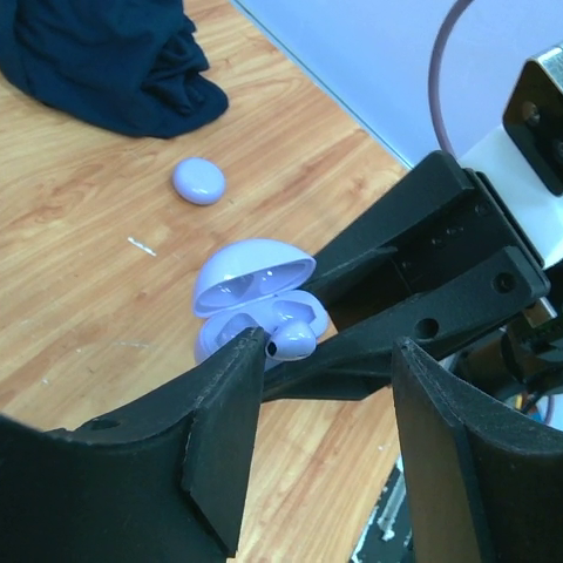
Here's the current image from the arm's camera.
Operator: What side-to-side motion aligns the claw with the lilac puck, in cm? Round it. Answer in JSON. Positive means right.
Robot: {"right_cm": -13}
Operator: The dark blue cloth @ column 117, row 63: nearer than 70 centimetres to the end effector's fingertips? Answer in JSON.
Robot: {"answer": true}
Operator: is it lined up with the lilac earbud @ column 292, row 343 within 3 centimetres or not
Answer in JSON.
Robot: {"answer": true}
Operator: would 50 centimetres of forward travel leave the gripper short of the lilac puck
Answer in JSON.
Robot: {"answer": false}
